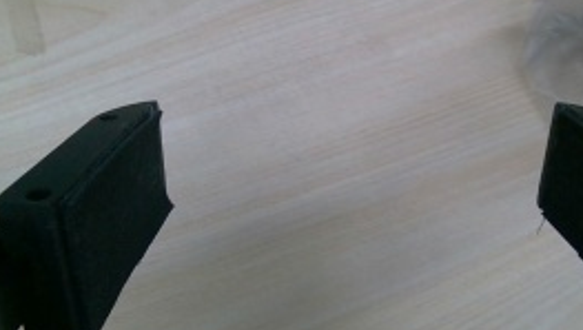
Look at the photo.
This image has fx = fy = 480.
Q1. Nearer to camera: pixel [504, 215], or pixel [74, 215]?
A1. pixel [74, 215]

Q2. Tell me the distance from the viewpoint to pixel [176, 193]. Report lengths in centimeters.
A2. 16.3 centimetres

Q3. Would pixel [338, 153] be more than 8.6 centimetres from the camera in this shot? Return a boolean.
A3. true

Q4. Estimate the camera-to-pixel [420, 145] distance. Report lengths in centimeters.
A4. 17.1 centimetres

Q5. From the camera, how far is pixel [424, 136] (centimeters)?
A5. 17.2 centimetres

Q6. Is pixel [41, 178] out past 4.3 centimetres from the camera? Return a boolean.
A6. true

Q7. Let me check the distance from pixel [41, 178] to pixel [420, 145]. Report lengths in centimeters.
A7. 12.8 centimetres

